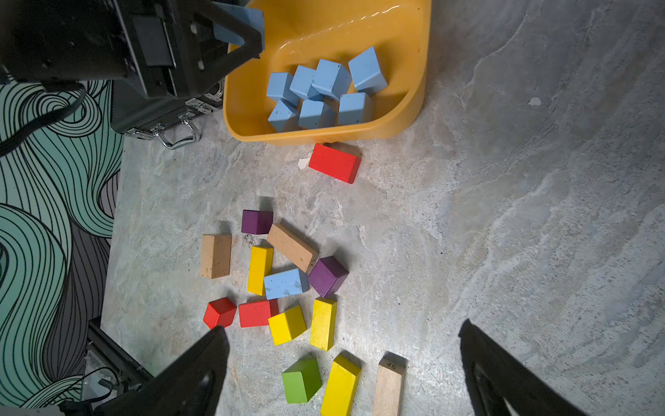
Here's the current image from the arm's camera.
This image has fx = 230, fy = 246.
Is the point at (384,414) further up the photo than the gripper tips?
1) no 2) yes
1)
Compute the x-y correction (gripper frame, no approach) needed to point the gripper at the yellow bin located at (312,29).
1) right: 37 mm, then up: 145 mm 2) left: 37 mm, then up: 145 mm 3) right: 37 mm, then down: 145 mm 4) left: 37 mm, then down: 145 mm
2)
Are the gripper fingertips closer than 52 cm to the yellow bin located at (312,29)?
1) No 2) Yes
2)
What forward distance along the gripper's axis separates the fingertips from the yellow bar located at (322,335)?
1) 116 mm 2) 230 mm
1)
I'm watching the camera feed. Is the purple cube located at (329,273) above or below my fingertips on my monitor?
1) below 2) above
2)
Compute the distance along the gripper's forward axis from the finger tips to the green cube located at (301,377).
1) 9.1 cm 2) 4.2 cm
1)
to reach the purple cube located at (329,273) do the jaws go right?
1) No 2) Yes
1)
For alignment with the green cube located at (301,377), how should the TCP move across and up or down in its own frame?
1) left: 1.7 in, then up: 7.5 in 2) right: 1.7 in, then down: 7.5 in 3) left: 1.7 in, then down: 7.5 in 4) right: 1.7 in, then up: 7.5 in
3)
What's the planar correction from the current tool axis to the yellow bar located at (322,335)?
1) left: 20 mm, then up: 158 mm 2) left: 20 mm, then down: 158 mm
2)
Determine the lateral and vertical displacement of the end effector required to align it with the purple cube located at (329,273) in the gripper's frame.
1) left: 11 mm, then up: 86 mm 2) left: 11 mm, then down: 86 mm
2)
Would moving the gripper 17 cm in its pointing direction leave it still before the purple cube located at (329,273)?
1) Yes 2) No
2)
